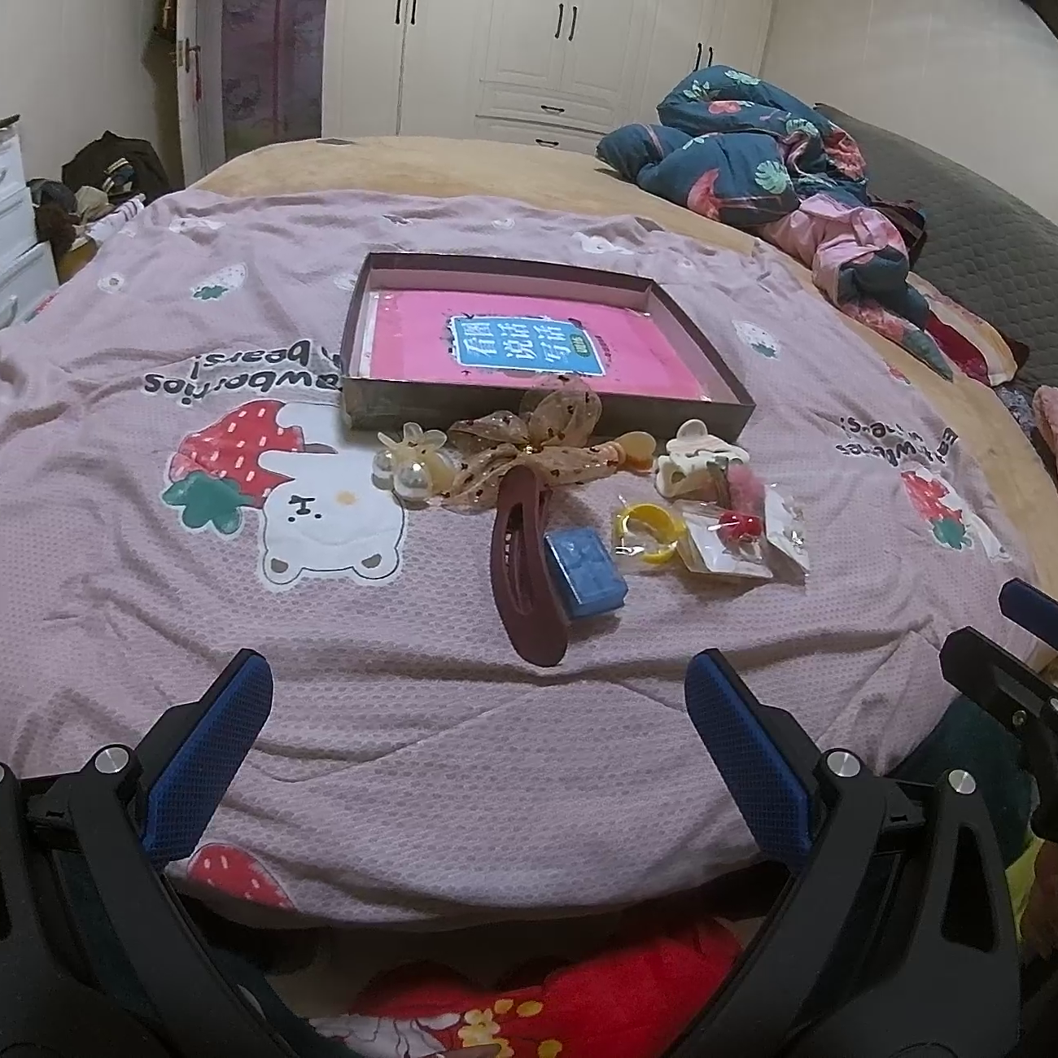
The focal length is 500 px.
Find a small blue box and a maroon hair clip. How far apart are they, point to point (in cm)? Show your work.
Small blue box: pixel (587, 570), depth ≈ 23.4 cm
Maroon hair clip: pixel (526, 562), depth ≈ 24.1 cm
Offset across the image ≈ 2.9 cm
Depth offset = 24.1 − 23.4 = 0.7 cm
Straight-line distance = √(offset across the image² + depth offset²) = √(2.9² + 0.7²) = 3.0 cm
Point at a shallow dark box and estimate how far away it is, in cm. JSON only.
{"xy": [709, 359], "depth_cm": 39.6}
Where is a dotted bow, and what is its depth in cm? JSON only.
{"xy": [534, 440], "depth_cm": 29.6}
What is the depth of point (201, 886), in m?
0.142
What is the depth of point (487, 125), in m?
2.020
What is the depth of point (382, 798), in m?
0.178
